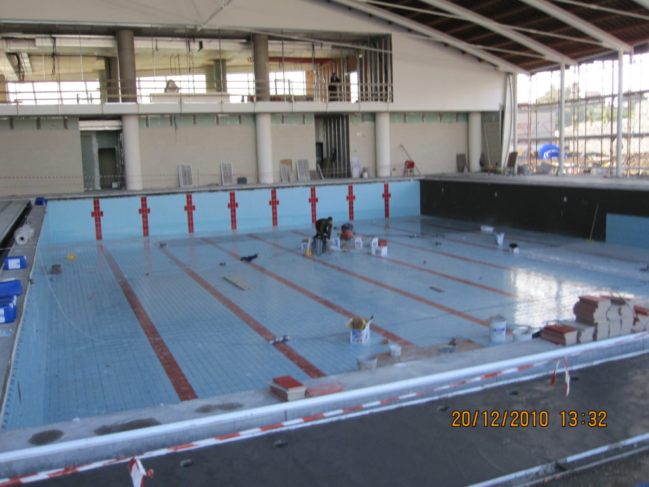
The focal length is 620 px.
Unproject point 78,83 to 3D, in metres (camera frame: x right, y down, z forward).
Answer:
(-11.64, -7.57, 29.52)

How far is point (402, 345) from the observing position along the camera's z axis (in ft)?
21.9

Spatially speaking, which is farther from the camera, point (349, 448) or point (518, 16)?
point (518, 16)

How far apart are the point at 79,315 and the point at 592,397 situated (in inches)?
268

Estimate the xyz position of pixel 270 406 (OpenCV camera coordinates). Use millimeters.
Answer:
(-268, 814, 3125)

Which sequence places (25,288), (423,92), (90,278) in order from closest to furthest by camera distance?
(25,288) < (90,278) < (423,92)

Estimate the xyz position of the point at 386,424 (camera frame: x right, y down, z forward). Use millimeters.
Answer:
(327, 947, 3268)

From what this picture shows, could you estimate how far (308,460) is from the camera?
2902 millimetres

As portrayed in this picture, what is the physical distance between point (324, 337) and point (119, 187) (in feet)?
48.0

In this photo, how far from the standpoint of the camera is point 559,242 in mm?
13281

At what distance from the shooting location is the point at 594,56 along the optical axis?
18.4m

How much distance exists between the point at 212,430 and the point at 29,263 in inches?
172

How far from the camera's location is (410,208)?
20.0 meters

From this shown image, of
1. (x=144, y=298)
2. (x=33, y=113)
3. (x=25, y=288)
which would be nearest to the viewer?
(x=25, y=288)

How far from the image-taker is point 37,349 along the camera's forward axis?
5.87 metres

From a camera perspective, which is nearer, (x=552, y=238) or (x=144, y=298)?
(x=144, y=298)

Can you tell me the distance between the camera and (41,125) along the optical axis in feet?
58.9

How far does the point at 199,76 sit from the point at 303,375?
2327 cm

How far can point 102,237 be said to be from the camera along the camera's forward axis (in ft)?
53.6

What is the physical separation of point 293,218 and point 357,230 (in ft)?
8.62

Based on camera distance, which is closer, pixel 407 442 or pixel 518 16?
pixel 407 442

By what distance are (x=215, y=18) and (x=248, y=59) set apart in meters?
5.87

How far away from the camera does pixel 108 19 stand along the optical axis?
17375 mm
